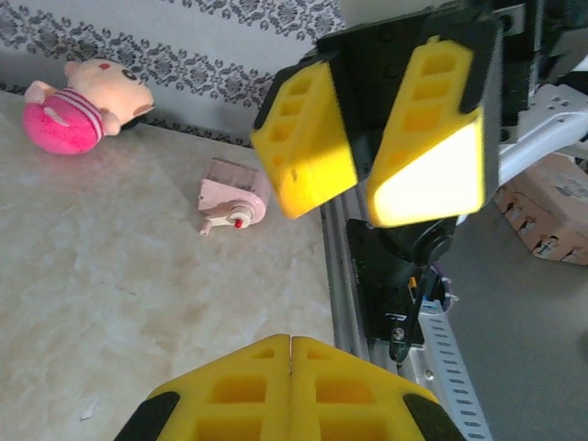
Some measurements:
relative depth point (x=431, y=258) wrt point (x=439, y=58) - 26 centimetres
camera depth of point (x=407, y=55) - 14 centimetres
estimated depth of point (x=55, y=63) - 60 centimetres
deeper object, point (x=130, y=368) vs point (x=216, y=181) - Point (x=216, y=181)
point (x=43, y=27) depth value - 56 centimetres
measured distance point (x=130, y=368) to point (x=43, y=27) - 56 centimetres
